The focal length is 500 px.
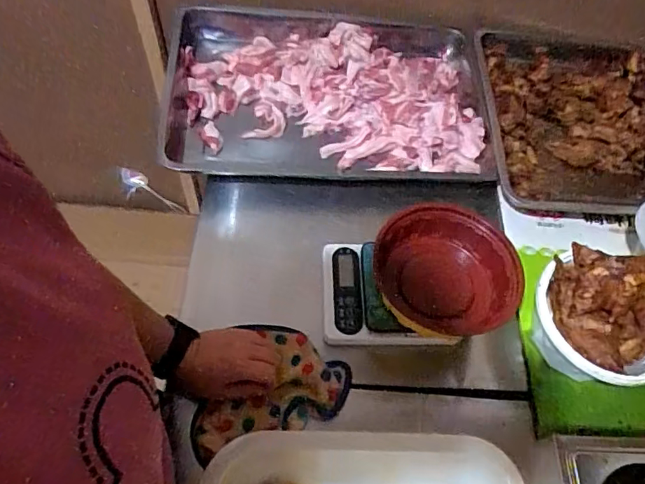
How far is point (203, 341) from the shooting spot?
0.570 metres

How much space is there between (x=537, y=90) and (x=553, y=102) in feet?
0.114

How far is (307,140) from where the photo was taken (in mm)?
783

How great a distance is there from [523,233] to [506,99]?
0.229m

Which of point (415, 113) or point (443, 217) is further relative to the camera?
point (415, 113)

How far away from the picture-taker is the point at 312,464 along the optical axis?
0.489 metres

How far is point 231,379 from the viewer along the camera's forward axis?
555mm

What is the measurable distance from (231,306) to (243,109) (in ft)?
1.079

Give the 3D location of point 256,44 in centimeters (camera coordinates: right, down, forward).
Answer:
(-11.6, -34.9, 90.0)

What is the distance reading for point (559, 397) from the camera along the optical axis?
59.3 cm

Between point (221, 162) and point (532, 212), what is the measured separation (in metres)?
0.458

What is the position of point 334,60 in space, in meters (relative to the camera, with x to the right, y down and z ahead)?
(0.021, -0.302, 0.841)

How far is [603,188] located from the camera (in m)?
0.744

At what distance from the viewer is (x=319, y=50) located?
0.841 m

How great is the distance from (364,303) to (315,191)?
0.664ft

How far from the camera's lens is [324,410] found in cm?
56.7

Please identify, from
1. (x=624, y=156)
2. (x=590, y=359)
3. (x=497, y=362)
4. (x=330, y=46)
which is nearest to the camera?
(x=590, y=359)

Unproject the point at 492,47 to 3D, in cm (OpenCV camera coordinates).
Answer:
(30.1, -34.5, 88.4)

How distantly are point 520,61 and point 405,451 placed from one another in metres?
0.732

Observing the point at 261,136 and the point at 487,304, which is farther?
the point at 261,136

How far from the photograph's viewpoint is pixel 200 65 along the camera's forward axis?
0.811 metres

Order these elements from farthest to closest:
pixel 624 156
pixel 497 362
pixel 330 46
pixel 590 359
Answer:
pixel 330 46 → pixel 624 156 → pixel 497 362 → pixel 590 359

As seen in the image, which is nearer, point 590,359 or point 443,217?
point 590,359
